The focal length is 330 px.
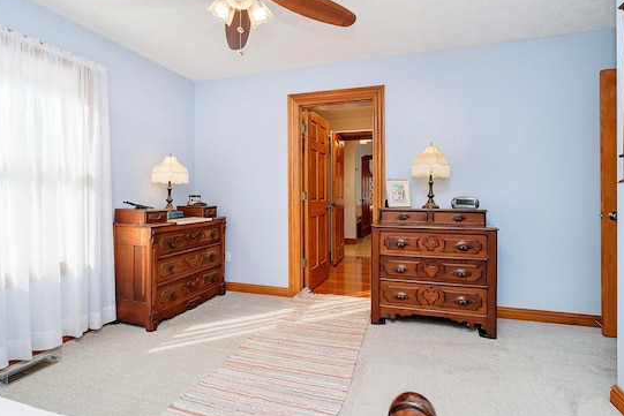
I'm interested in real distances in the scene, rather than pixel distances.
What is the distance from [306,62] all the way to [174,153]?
1765 millimetres

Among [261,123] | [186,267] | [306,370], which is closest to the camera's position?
[306,370]

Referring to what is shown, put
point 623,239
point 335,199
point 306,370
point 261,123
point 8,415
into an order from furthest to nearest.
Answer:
point 335,199 > point 261,123 > point 306,370 > point 623,239 > point 8,415

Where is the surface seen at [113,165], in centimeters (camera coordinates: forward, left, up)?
(297, 179, 39)

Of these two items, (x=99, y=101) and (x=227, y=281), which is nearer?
(x=99, y=101)

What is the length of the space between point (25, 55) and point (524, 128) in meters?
3.94

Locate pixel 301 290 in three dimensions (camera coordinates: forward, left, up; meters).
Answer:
(3.75, 0.12, -0.93)

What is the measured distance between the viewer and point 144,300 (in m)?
2.78

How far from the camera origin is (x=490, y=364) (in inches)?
86.6

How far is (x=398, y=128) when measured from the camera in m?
3.27

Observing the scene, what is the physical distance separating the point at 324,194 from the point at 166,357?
9.08 ft

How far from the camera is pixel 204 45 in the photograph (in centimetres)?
296

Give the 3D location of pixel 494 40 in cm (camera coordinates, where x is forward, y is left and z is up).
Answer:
(290, -164, 151)

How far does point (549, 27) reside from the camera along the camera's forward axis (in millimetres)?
2631

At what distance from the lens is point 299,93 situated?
3585 mm

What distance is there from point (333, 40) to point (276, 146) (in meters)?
1.29

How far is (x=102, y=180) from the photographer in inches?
109

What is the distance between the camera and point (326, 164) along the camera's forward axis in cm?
464

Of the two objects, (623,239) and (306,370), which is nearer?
(623,239)

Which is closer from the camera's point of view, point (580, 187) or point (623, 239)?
point (623, 239)

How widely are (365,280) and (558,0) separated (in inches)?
133

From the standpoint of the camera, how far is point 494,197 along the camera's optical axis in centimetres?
303

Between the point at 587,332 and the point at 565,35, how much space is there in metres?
2.51
